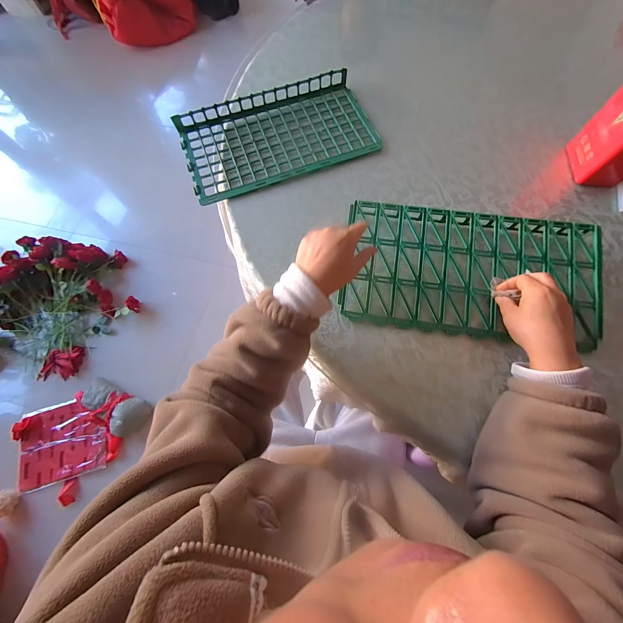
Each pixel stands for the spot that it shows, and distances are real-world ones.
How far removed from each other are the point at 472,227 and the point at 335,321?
259 mm

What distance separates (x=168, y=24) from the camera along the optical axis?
1648 mm

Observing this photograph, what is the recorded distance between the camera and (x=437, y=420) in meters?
0.379

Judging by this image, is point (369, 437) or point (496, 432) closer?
point (496, 432)

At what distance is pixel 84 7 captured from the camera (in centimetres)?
166.2

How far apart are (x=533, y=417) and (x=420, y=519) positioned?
170mm

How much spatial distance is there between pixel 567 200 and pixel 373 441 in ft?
1.846

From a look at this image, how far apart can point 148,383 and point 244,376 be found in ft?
3.384

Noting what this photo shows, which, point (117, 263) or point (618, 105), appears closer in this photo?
point (618, 105)

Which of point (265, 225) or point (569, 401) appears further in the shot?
point (265, 225)

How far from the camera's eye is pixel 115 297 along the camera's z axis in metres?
1.228

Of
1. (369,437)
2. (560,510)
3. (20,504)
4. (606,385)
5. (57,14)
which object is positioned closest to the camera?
(560,510)

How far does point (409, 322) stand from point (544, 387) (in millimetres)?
171

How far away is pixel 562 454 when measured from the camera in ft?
0.915

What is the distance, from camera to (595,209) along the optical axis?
1.520 ft

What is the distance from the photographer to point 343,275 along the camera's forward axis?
34.1cm

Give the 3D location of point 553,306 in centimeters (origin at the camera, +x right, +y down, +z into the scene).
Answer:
(28.5, -0.6, 32.1)

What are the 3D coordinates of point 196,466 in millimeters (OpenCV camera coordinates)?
(-104, 140, 246)

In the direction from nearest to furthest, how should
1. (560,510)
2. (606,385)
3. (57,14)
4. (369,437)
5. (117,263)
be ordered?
1. (560,510)
2. (606,385)
3. (369,437)
4. (117,263)
5. (57,14)

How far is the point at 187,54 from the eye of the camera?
193.1 centimetres

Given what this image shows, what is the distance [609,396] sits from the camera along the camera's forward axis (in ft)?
1.258

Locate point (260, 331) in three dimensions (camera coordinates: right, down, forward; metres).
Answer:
(-0.058, 0.023, 0.311)

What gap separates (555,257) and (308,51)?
0.677 m
